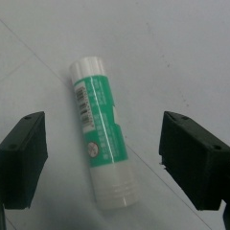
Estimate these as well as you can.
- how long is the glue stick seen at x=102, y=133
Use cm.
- About 9.6 cm
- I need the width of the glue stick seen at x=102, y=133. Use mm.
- About 24 mm
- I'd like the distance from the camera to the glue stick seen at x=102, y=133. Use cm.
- About 12.9 cm
